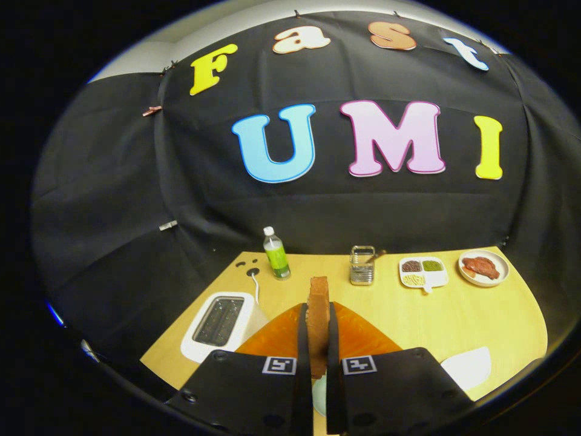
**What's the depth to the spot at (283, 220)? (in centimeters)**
Maybe 79.2 centimeters.

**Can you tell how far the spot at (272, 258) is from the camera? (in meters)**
0.636 meters.

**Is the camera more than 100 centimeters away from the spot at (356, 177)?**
No.

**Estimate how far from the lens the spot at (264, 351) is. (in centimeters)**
7.6 centimeters or so.

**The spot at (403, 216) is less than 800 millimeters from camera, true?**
Yes.

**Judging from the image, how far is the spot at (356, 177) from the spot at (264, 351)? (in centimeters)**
They're about 64.8 centimeters apart.

